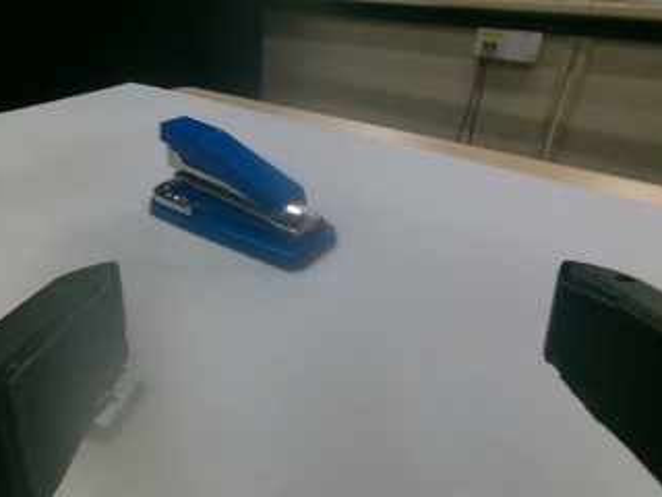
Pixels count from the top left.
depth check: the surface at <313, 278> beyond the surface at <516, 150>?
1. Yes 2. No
2

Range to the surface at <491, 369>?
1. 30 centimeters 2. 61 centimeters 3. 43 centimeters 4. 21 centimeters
4

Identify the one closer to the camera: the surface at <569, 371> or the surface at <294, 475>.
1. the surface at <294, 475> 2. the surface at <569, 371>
2

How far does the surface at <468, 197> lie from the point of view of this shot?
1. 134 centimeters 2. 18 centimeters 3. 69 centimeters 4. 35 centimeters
4

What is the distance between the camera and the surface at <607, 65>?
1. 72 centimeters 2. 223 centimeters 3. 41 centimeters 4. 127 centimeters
4

